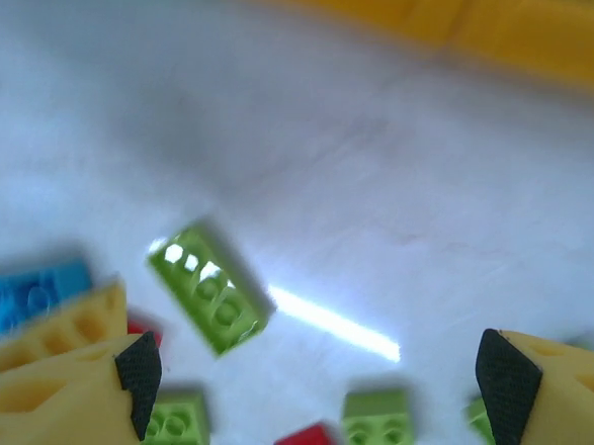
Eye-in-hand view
Relative to the camera, is the lime lego at (207, 288) closer or farther than the orange bins at (398, 0)?
Farther
Would the gripper have to move left to line up with the orange bins at (398, 0)?
Nope
Relative to the gripper, is the lime lego at (207, 288) on the left side?
Yep
Which direction in the image, down or up, should the orange bins at (398, 0) be moved toward the lime lego at (207, 288)?
Down
